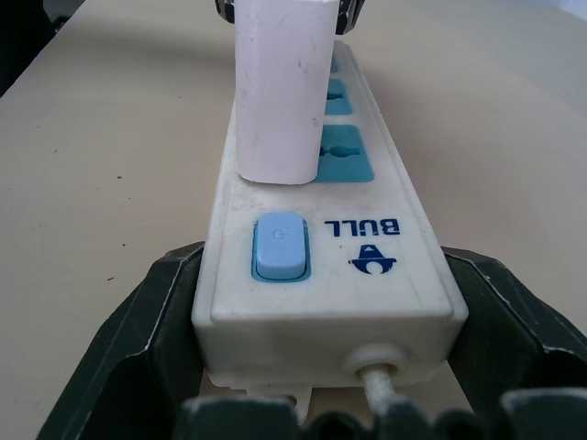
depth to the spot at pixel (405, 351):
0.074 m
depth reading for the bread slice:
No bread slice in view
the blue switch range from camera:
0.077 m
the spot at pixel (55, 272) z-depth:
0.111 m
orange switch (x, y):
Not in this picture
